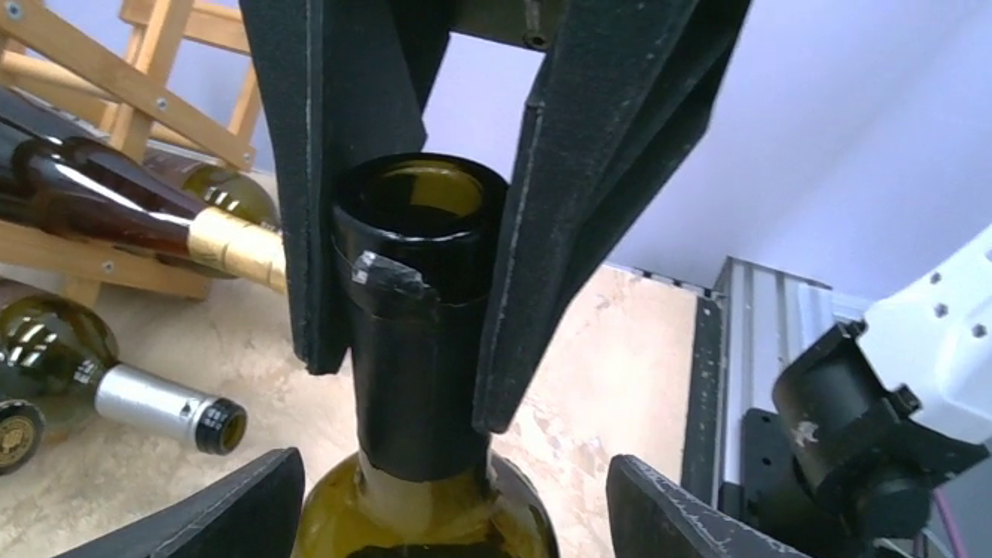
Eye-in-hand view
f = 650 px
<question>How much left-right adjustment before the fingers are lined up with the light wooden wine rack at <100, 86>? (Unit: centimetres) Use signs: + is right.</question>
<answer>-20.1</answer>
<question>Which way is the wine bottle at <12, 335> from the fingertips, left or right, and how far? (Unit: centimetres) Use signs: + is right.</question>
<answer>-22.6</answer>
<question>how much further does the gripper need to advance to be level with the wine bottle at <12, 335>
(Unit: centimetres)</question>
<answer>13.9</answer>
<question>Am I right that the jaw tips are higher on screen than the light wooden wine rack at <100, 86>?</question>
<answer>no</answer>
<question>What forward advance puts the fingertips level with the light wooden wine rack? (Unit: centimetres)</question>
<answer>26.1</answer>
